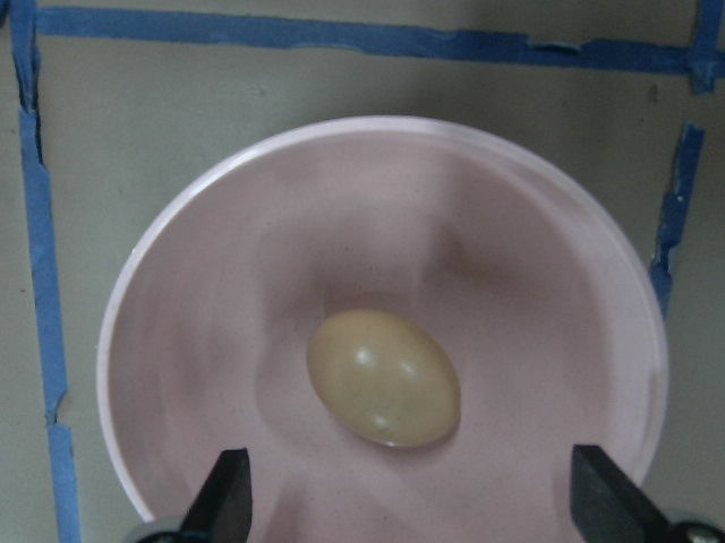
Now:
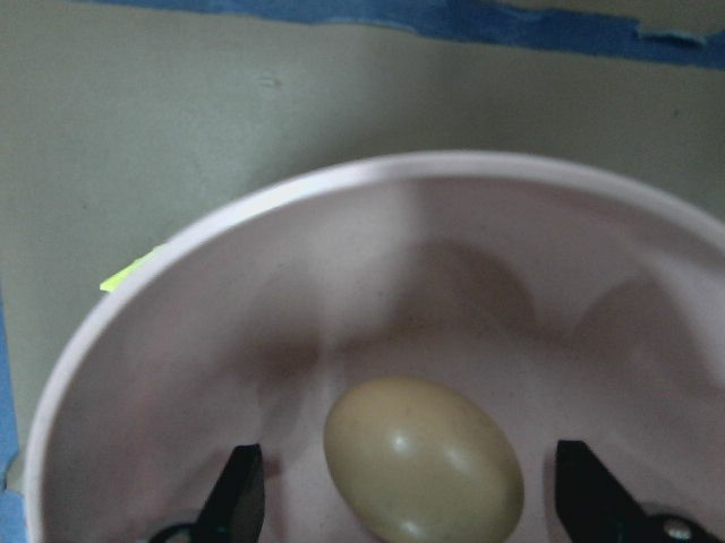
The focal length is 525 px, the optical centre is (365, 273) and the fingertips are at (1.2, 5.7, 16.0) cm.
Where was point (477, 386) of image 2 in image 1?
[426, 320]
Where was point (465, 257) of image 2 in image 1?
[408, 214]
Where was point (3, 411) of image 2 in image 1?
[53, 356]
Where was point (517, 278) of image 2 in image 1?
[447, 230]
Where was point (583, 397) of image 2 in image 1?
[504, 323]
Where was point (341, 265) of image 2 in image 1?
[316, 225]
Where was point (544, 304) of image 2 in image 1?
[468, 250]
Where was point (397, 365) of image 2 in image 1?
[364, 307]
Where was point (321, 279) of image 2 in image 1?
[302, 238]
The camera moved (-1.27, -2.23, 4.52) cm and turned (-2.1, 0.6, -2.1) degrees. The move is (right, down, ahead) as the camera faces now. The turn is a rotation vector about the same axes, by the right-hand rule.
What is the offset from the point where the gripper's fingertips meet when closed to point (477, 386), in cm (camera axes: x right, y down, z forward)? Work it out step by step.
Match in image 1: (426, 320)
Lens distortion: small
Corrected for the turn = (426, 320) rotated by (2.1, -0.6, 2.1) degrees = (419, 303)
Disparity in y = 303 - 386 = -83 px
Pixels from centre = 303 - 273 = 30 px
Depth = (focal length · move down - pixels from centre · move ahead) / disparity = (525 · (-2.23) - 30 · 4.52) / (-83) = (-1170.75 - 135.6) / (-83) = -1306.35 / (-83) = 15.7 cm
Right of the camera = (x - centre x) · depth / focal length = (477 - 365) · 15.7 / 525 = 3.3 cm
Down from the camera = (y - centre y) · depth / focal length = (386 - 273) · 15.7 / 525 = 3.4 cm
From the fingertips = (right, down, depth) - fingertips = (3.3, 3.4, 15.7) - (1.2, 5.7, 16.0) = (2.1, -2.3, -0.3) cm
Between the fingers? no
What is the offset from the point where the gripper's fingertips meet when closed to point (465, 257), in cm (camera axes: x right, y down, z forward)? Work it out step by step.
Match in image 1: (408, 214)
Lens distortion: small
Corrected for the turn = (408, 214) rotated by (2.1, -0.6, 2.1) degrees = (405, 196)
Disparity in y = 196 - 257 = -61 px
Pixels from centre = 196 - 273 = -77 px
Depth = (focal length · move down - pixels from centre · move ahead) / disparity = (525 · (-2.23) - (-77) · 4.52) / (-61) = (-1170.75 - (-348.04)) / (-61) = -822.71 / (-61) = 13.5 cm
Right of the camera = (x - centre x) · depth / focal length = (465 - 365) · 13.5 / 525 = 2.6 cm
Down from the camera = (y - centre y) · depth / focal length = (257 - 273) · 13.5 / 525 = -0.4 cm
From the fingertips = (right, down, depth) - fingertips = (2.6, -0.4, 13.5) - (1.2, 5.7, 16.0) = (1.4, -6.1, -2.5) cm
Between the fingers? no
